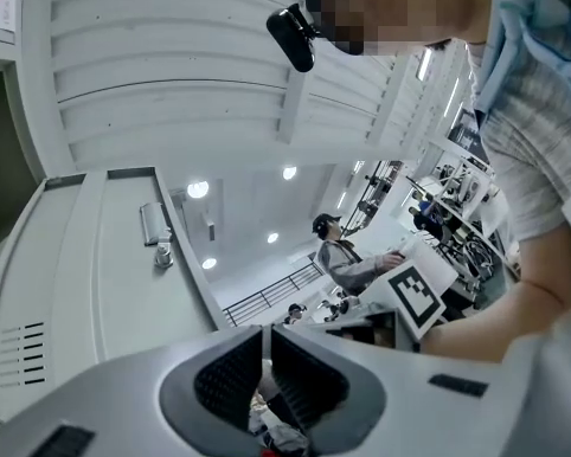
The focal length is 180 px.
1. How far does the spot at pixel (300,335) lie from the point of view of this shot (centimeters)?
That's 8.5 centimeters.
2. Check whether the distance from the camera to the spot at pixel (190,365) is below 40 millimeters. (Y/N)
N
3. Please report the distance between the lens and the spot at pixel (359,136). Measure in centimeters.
Its depth is about 243.3 centimeters.
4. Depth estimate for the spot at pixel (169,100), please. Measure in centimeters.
Depth: 87.2 centimeters.
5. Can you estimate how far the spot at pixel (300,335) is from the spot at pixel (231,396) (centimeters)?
Estimated: 4.7 centimeters.
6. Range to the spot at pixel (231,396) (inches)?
About 2.5 inches from the camera.
